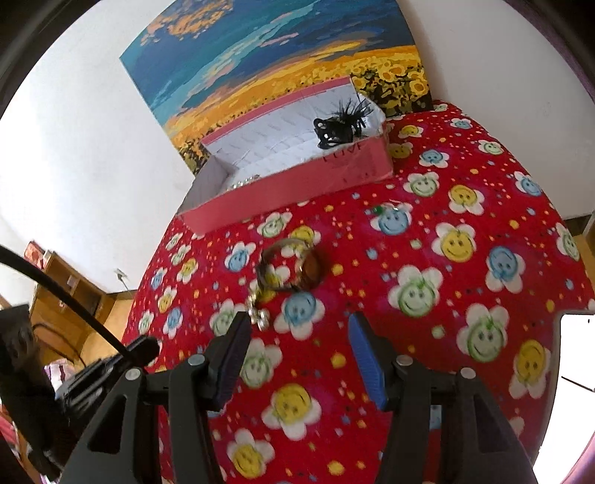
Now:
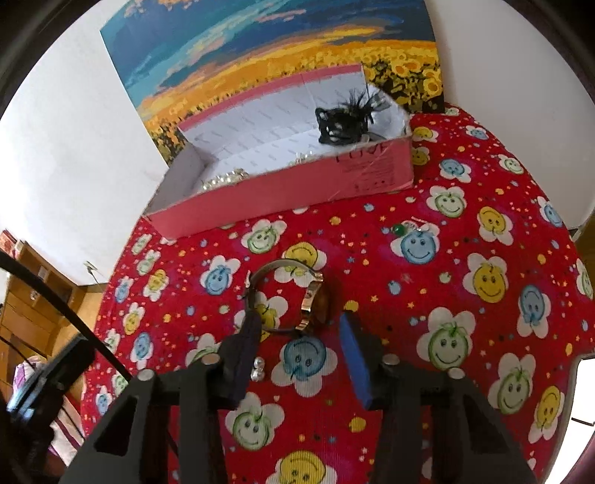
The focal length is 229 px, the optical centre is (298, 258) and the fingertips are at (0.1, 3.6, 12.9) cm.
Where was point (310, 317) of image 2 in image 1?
[302, 274]
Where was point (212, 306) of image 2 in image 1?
[233, 280]
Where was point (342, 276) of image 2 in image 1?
[331, 248]
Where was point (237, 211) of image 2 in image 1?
[253, 207]
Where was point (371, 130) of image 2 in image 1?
[363, 133]
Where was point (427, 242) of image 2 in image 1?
[401, 217]
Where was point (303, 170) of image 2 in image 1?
[300, 170]
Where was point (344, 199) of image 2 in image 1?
[337, 191]
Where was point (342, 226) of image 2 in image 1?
[334, 211]
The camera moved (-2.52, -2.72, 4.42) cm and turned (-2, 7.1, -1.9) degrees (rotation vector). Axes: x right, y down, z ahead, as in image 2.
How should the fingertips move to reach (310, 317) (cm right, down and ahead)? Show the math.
Match in image 1: (302, 274)
Lens distortion: small
With the camera's turn undone = (302, 274) rotated by (2, -7.1, 1.9) degrees = (273, 266)
Shift in y = 266 - 317 = -51 px
Pixels from centre = 266 - 258 = 8 px
Depth = (focal length × move down - pixels from centre × move ahead) / shift = (229 × (-2.72) - 8 × 4.42) / (-51) = (-622.88 - 35.36) / (-51) = -658.24 / (-51) = 12.9 cm
Right of the camera = (x - centre x) × depth / focal length = (310 - 298) × 12.9 / 229 = 0.7 cm
Down from the camera = (y - centre y) × depth / focal length = (317 - 258) × 12.9 / 229 = 3.3 cm
From the fingertips = (right, down, depth) - fingertips = (0.7, 3.3, 12.9) - (0.1, 3.6, 12.9) = (0.6, -0.3, 0.0) cm
Would closing now pinch that exact spot? yes
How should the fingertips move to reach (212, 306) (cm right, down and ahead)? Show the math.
Match in image 1: (233, 280)
Lens distortion: too large to triangulate
Estimated depth ≈ 17.4 cm
Right of the camera ≈ -7.0 cm
Down from the camera ≈ 3.9 cm
From the fingertips = (right, down, depth) - fingertips = (-7.0, 3.9, 17.4) - (0.1, 3.6, 12.9) = (-7.1, 0.3, 4.5) cm
Would closing now pinch that exact spot? no
